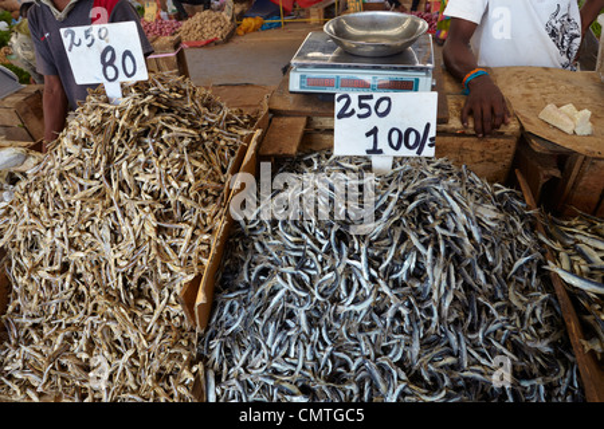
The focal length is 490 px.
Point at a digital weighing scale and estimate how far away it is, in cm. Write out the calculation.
Location: (360, 70)
Endpoints: (291, 67), (432, 69)
Size in pixels = sqrt((432 - 291)**2 + (69 - 67)**2) = 141 px
Physical size ~ 34.0 cm
Distance = focal length * physical size / size in pixels = 490 * 34.0 / 141 = 118.2 cm
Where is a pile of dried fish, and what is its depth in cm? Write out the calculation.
Location: (391, 299)
Endpoints: (214, 310), (549, 291)
Size in pixels = sqrt((549 - 214)**2 + (310 - 291)**2) = 336 px
Physical size ~ 64.0 cm
Distance = focal length * physical size / size in pixels = 490 * 64.0 / 336 = 93.3 cm
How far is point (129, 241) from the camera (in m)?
1.007
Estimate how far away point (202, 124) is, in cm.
112.1
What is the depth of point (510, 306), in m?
0.950
